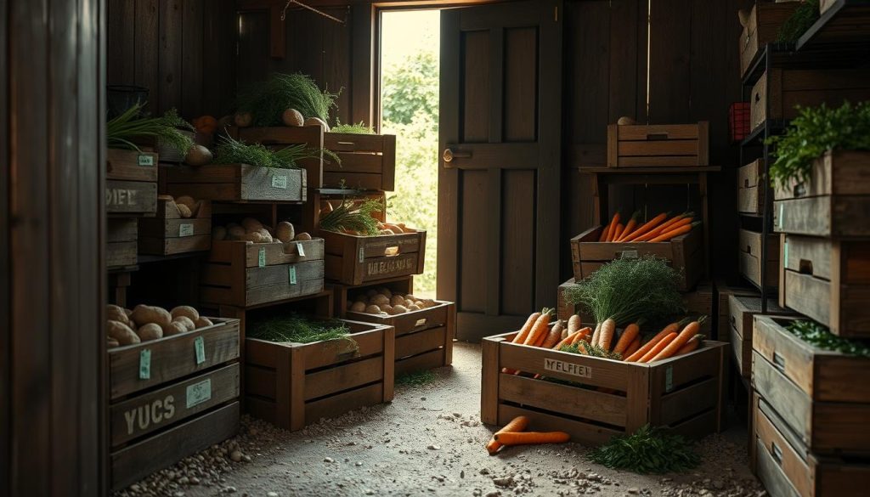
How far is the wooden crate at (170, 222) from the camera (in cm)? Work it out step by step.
Edges: (138, 227), (211, 226)
True span: about 31.9 cm
Span in pixels = sqrt((211 - 138)^2 + (227 - 226)^2) = 73 px
Focal length: about 840 px
Distance from the camera = focal length * true span / span in pixels = 840 * 31.9 / 73 = 367.1 cm
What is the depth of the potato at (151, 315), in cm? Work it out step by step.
Edges: (131, 315), (171, 316)
True span: about 15.8 cm
Span in pixels = sqrt((171 - 131)^2 + (316 - 315)^2) = 40 px
Distance from the camera = focal length * true span / span in pixels = 840 * 15.8 / 40 = 331.8 cm
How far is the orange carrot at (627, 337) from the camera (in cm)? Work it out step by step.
Edges: (635, 323), (619, 355)
True span: about 16.1 cm
Span in pixels = sqrt((635 - 619)^2 + (355 - 323)^2) = 36 px
Distance from the camera = focal length * true span / span in pixels = 840 * 16.1 / 36 = 375.7 cm
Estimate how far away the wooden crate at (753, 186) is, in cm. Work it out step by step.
Edges: (756, 159), (755, 216)
True span: about 26.3 cm
Span in pixels = sqrt((756 - 755)^2 + (216 - 159)^2) = 57 px
Distance from the camera = focal length * true span / span in pixels = 840 * 26.3 / 57 = 387.6 cm
